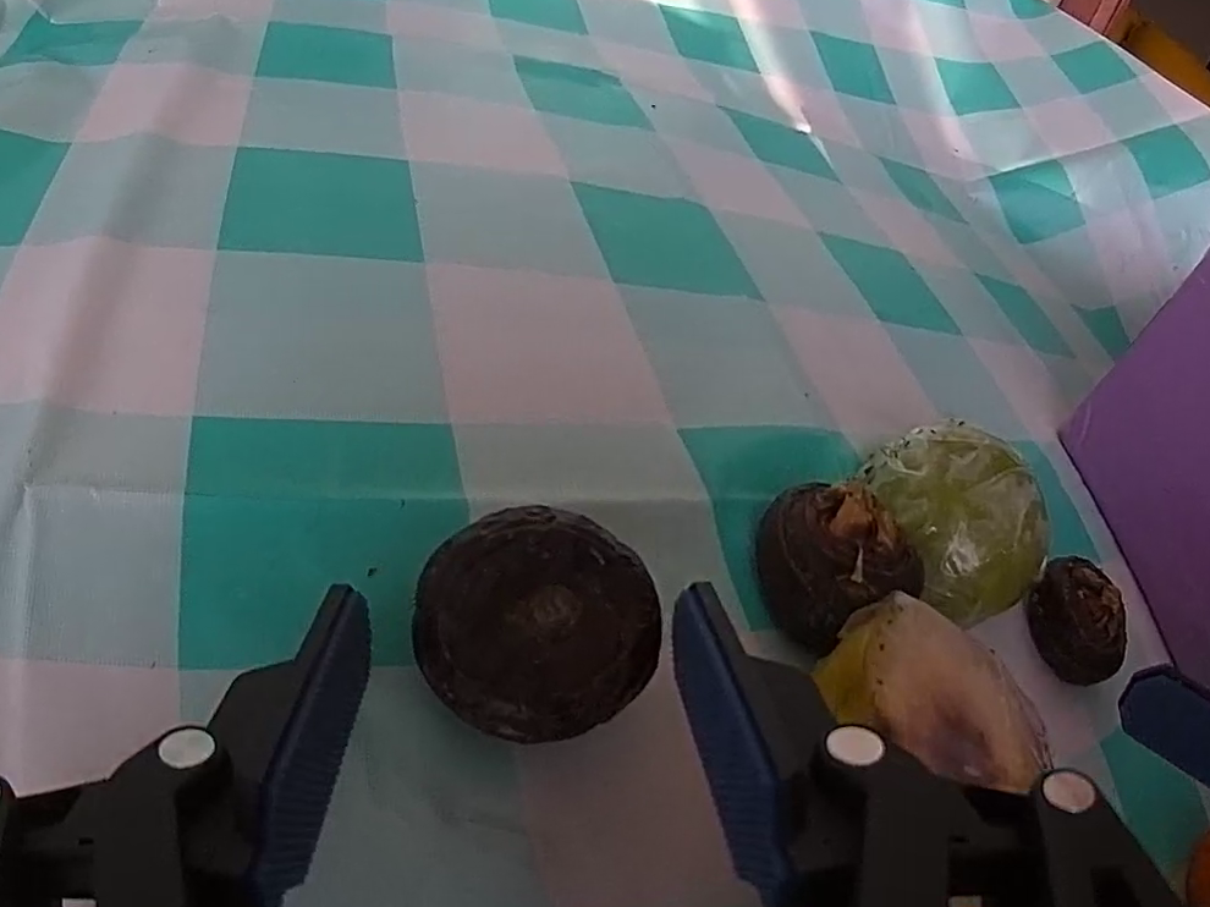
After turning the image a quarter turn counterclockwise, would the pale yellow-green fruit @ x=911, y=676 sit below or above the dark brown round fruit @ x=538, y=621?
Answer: Above
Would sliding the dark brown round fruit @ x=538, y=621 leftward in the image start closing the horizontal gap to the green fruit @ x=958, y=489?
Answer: No
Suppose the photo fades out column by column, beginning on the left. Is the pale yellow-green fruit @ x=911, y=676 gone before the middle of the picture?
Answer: No
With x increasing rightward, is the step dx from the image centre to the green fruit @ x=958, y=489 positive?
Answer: Yes
